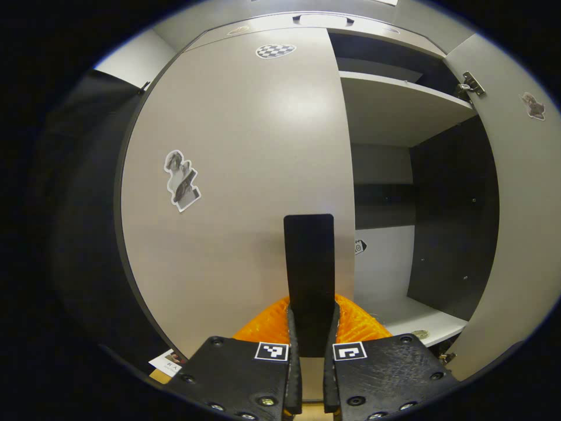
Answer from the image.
Which object, pixel [321, 312] or pixel [254, 96], has more distance to the camera?
I think pixel [254, 96].
Depth of pixel [220, 174] from the viewer, in centimetres? No need to be exact.
Close to 15 cm.
distance from camera to pixel [347, 159], in centimetres? No need to be exact.
It's 14 cm away.
What depth does the camera see pixel [385, 90] at, in centimetres? No need to be exact.
Estimated at 17 cm.
Determine whether pixel [225, 146] is located at a distance greater than 7.2 cm from the camera. Write 1 for yes and 0 for no.
1
What's the depth of pixel [430, 273] in this frame, in centimetres? No need to be exact.
The camera is 30 cm from pixel [430, 273].
